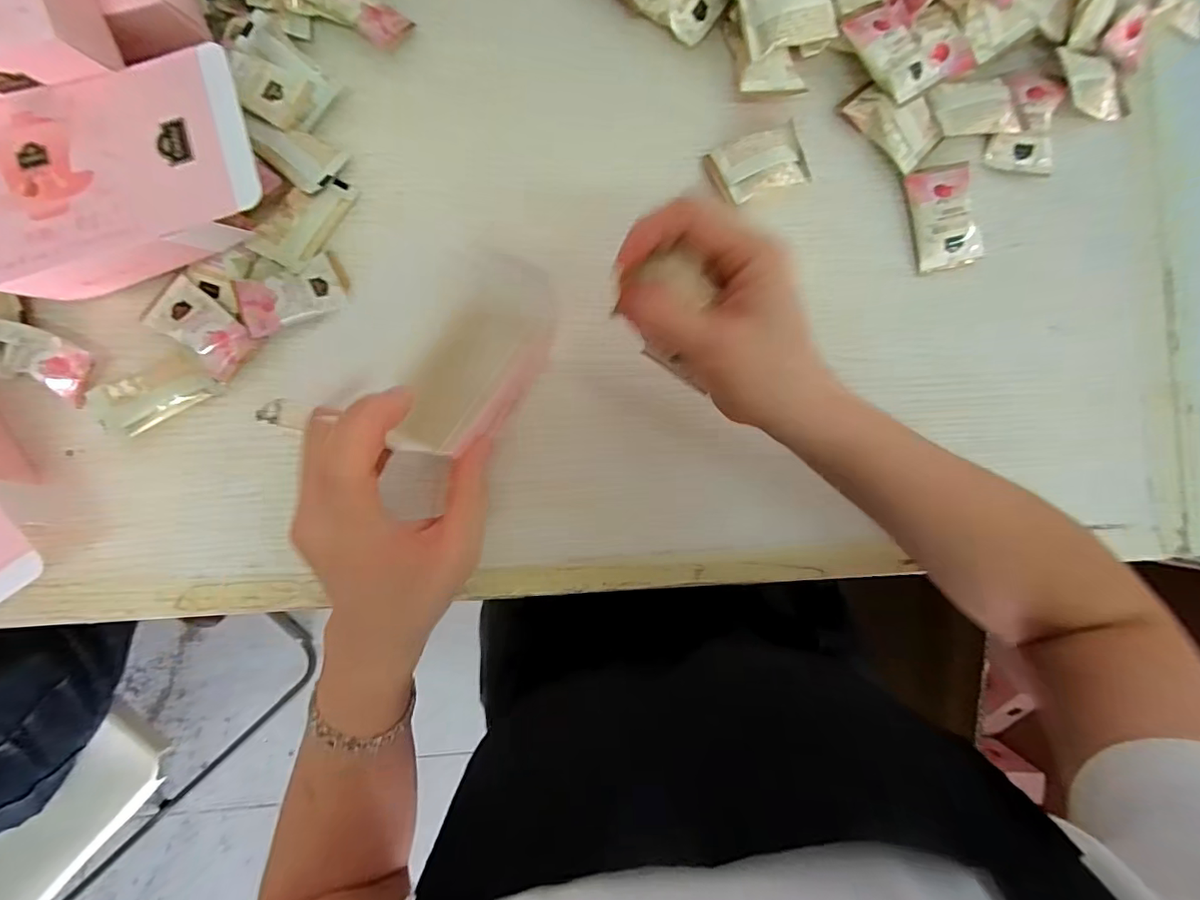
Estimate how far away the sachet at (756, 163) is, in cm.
33.5
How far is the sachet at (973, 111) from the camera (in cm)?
33.6
